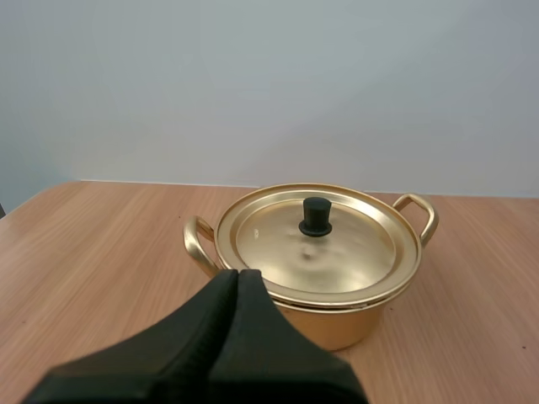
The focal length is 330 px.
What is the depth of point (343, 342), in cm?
24.9
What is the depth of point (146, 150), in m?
0.479
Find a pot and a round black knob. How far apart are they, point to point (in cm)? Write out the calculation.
Pot: at (335, 252), depth ≈ 25.0 cm
Round black knob: at (315, 225), depth ≈ 26.7 cm
Gap across the image ≈ 2.4 cm
Depth gap = 26.7 - 25.0 = 1.7 cm
Distance = √(gap across the image² + depth gap²) = √(2.4² + 1.7²) = 2.9 cm
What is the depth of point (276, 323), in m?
0.078
